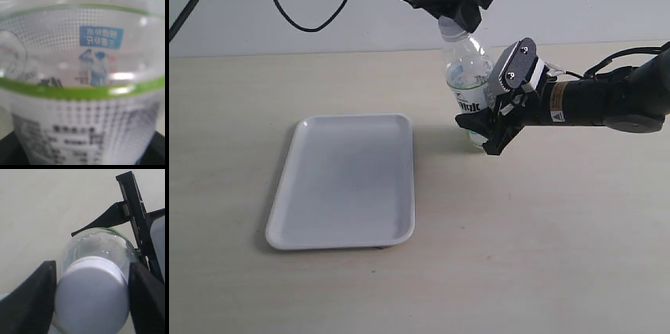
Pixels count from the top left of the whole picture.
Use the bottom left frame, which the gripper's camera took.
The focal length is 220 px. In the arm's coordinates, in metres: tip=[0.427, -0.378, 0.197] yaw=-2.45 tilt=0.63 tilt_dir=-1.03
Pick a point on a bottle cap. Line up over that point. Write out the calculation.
Bottle cap: pixel (93, 301)
Spot straight below the gripper: (78, 278)
Offset right in the picture ≈ -0.005 m (as if seen from straight overhead; perspective puts the point's pixel right of the landing spot)
Offset up in the picture ≈ -0.009 m
Picture right, in the arm's axes = (cos(yaw), sin(yaw)) = (cos(-2.45), sin(-2.45)) = (-0.770, -0.638)
Picture up, in the arm's axes = (-sin(yaw), cos(yaw)) = (0.638, -0.770)
Move = offset right · picture right + offset up · picture up = -0.005 · (-0.770, -0.638) + (-0.009) · (0.638, -0.770) = (-0.002, 0.010) m
New position = tip + move = (0.427, -0.378) + (-0.002, 0.010) = (0.425, -0.368) m
Length of the move = √((-0.002)² + 0.010²) = 0.010 m
Already lined up (within 0.02 m)? 0.010 < 0.02, so yes
